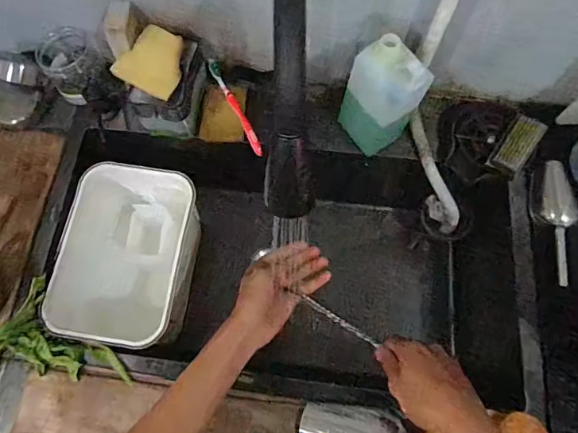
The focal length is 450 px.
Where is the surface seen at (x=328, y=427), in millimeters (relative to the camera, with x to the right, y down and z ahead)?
(47, 263, 603)

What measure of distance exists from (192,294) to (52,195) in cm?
31.6

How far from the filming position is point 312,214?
3.096ft

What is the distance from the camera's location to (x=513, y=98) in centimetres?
74.7

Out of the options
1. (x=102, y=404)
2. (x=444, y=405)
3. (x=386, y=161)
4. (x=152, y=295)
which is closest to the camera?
(x=444, y=405)

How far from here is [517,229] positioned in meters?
0.713

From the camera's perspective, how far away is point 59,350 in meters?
0.627

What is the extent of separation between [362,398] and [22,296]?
19.69 inches

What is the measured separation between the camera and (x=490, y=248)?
0.757m

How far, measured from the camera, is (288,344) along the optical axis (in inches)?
25.63

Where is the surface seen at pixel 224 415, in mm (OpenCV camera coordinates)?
(-87, 257, 612)

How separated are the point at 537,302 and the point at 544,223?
4.51 inches

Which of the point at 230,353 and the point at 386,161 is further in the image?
the point at 386,161

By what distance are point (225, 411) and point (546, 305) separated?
464mm

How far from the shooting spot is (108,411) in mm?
603

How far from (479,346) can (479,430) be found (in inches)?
13.49

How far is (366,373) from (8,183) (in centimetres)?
61.1

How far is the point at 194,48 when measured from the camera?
26.26 inches

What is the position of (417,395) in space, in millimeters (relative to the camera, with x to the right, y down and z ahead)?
(123, 173, 474)

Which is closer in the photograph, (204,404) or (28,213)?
(204,404)

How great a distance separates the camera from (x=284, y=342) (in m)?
0.651

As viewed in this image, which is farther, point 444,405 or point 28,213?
point 28,213

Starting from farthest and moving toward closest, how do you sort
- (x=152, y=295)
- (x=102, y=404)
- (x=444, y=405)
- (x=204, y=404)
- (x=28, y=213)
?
(x=152, y=295) > (x=28, y=213) > (x=102, y=404) > (x=204, y=404) > (x=444, y=405)
